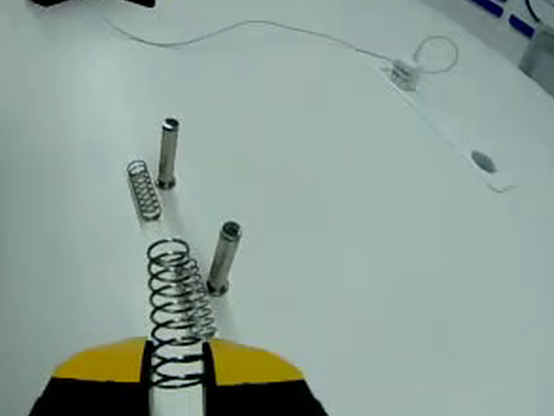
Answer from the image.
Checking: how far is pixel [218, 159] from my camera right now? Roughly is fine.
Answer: 34 cm
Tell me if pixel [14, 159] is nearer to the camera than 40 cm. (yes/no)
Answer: Yes
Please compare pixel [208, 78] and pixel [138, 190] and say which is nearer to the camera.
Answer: Pixel [138, 190]
